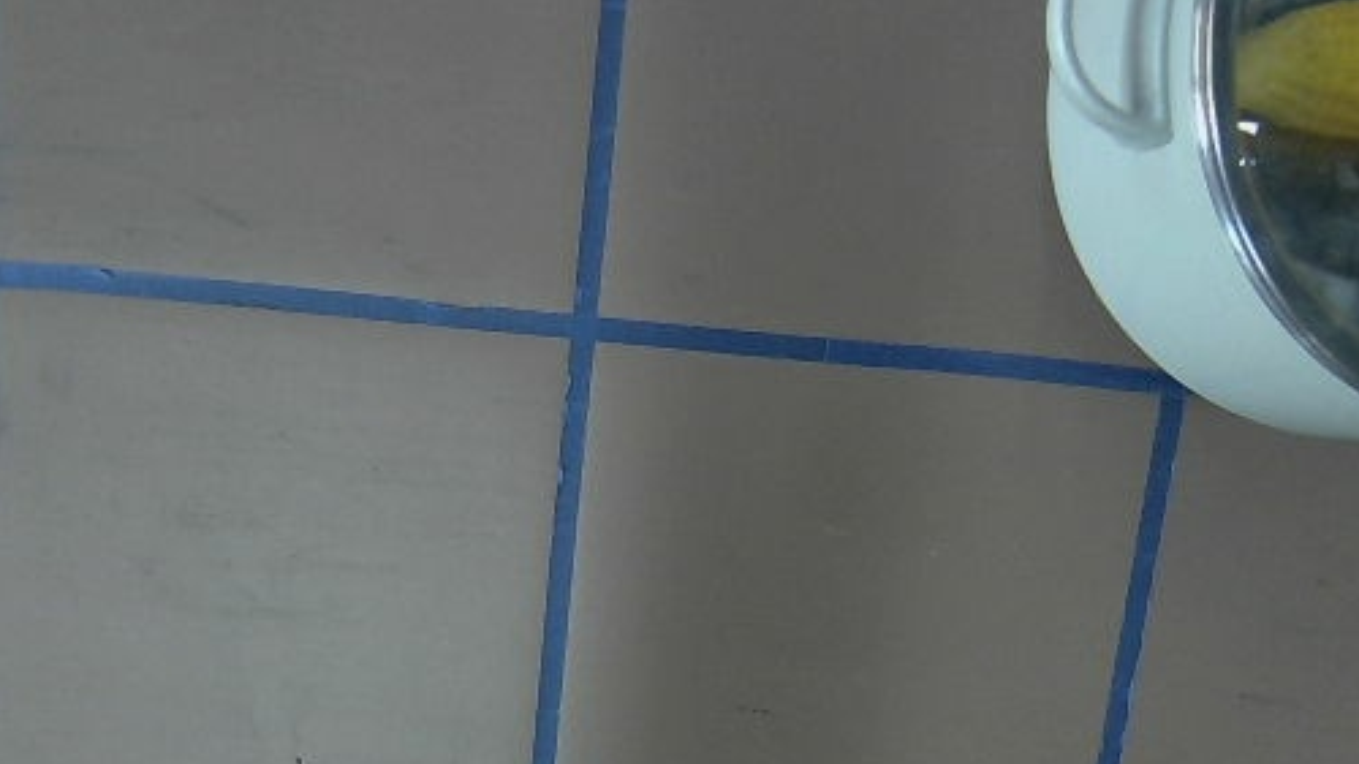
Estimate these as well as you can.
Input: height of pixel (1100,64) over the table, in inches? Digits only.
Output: 4.2
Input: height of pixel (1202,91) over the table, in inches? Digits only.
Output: 5.2
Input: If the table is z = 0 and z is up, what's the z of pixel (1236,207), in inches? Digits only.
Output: 5.1
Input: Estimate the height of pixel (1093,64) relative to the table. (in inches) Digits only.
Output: 4.2
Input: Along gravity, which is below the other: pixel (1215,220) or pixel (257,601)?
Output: pixel (257,601)
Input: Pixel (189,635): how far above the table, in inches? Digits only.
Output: 0.0
